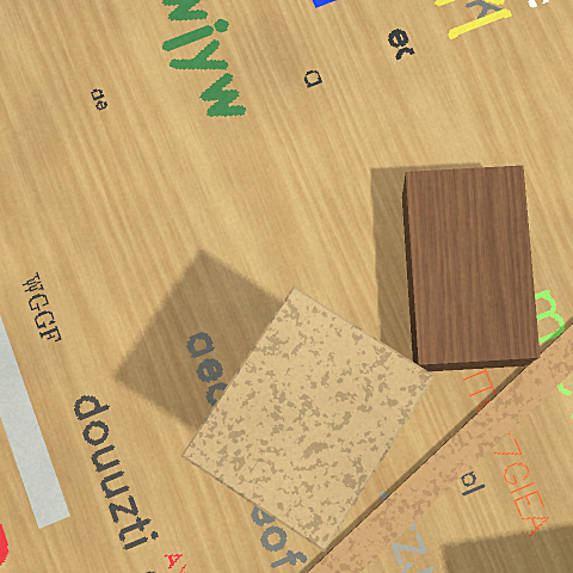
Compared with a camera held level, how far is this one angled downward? around 79 deg
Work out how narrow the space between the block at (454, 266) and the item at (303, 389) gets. around 0.008 m
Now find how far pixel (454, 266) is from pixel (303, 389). around 0.111 m
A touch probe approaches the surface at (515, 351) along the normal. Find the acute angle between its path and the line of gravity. around 0 deg
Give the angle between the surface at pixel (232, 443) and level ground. around 0 deg
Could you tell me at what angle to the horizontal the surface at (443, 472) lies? around 0 deg
